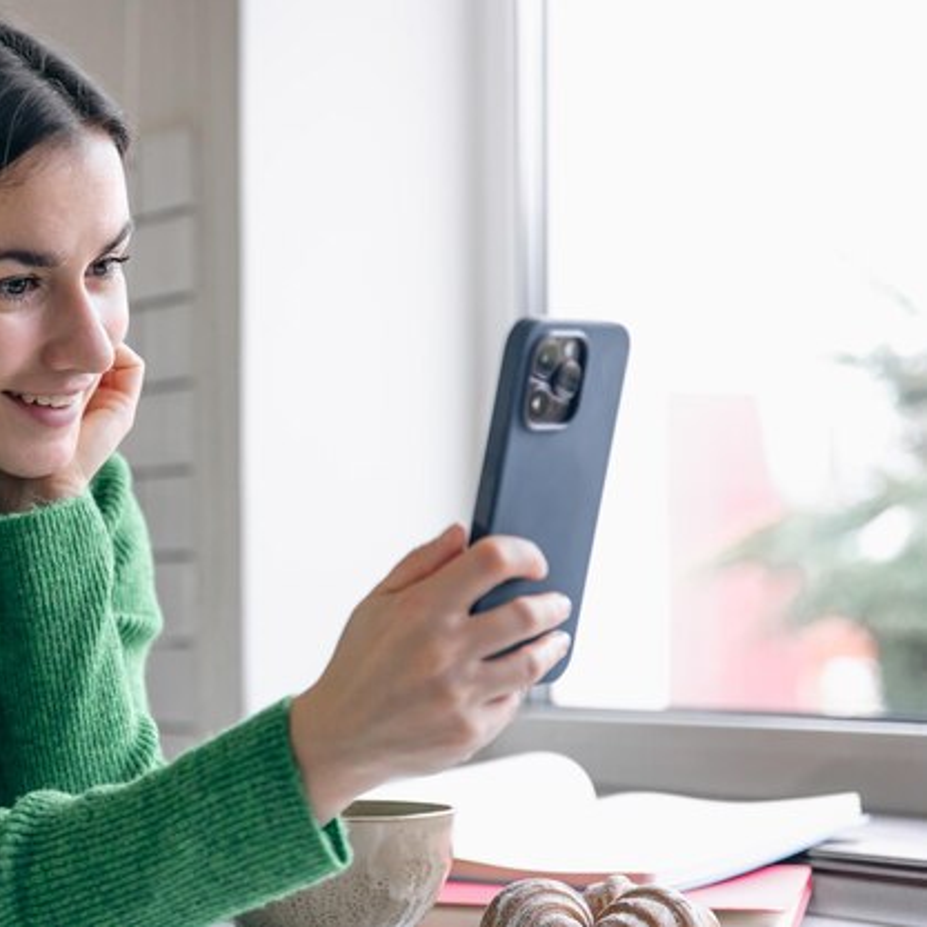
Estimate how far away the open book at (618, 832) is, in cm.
133.2
